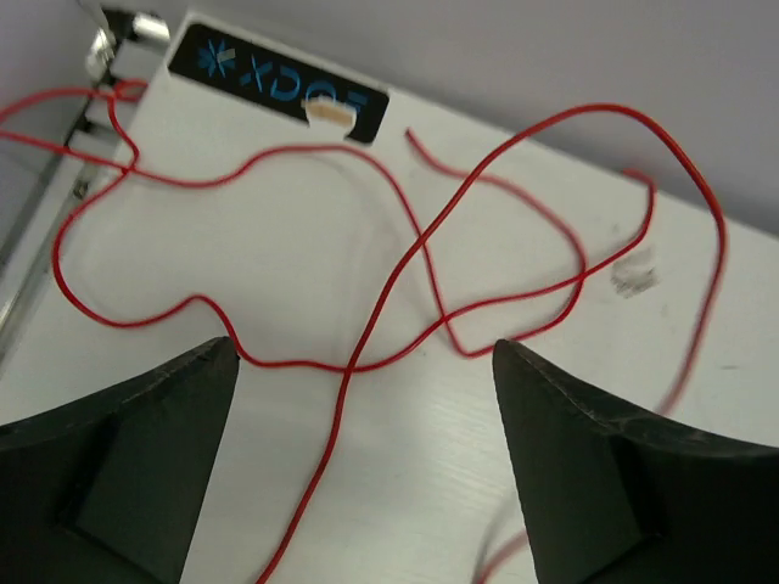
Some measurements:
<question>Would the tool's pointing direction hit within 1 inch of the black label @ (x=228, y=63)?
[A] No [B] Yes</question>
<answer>[A] No</answer>
